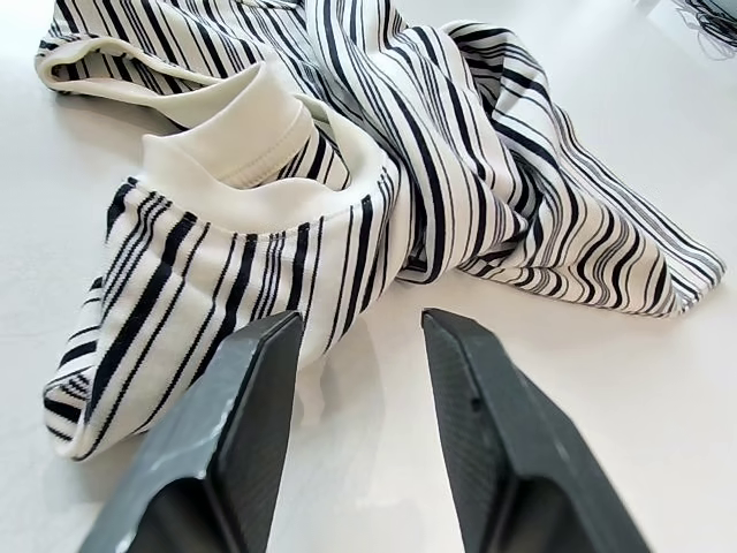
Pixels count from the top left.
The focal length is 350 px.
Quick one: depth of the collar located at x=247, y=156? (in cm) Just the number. 12.8
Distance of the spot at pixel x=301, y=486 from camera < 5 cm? No.
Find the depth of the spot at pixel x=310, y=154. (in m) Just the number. 0.136
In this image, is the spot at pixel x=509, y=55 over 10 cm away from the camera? Yes.
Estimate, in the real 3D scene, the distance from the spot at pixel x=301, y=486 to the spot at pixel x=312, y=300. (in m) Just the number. 0.059
